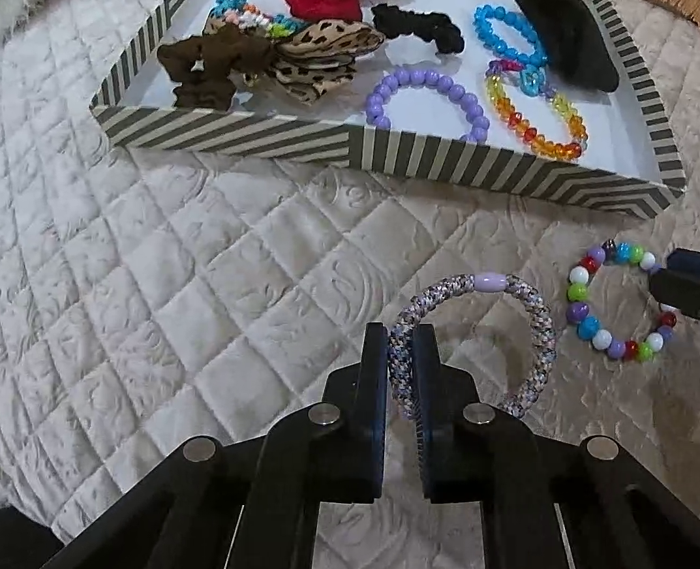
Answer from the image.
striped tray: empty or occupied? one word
Occupied
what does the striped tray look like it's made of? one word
Cardboard
Depth reading at the spot at (107, 271)? In mm, please.
175 millimeters
If I'm looking through this camera, how far away is the striped tray at (245, 137)? In mm, please.
177 millimeters
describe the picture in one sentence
A black two-jaw gripper is positioned around one side of a woven hair tie on a pale quilted cover, with a multicolored beaded bracelet to the right and a striped tray of scrunchies and beaded bracelets behind.
